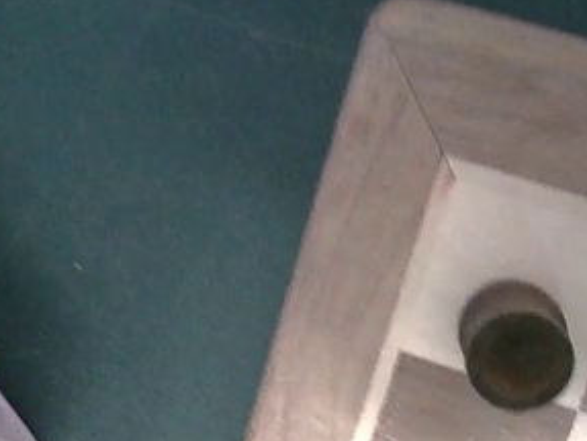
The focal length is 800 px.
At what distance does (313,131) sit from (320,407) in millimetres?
55

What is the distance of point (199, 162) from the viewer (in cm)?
16.7

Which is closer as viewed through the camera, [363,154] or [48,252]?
[363,154]

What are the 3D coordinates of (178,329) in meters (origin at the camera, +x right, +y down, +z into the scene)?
(-0.024, 0.023, 0.168)

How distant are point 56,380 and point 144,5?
0.269 ft

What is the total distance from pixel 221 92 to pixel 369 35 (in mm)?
41

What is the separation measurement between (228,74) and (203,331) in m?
0.052

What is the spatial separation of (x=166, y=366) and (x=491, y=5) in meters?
0.097

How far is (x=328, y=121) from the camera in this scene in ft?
0.526

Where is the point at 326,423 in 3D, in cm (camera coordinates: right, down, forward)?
(0.6, 3.5, 13.5)

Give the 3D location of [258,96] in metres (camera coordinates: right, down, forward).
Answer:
(-0.007, -0.024, 0.164)

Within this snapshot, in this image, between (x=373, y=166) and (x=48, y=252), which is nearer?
(x=373, y=166)

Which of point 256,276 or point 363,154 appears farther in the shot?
point 256,276

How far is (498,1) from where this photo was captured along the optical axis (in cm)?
15.2

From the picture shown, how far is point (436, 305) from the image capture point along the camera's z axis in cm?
13.1

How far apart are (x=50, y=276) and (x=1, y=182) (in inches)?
0.90

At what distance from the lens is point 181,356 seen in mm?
168

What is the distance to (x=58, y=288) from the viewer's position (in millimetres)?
175

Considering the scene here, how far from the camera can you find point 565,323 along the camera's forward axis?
12.4 centimetres

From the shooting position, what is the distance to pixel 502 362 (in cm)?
10.0

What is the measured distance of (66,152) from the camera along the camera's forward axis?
17.4 cm
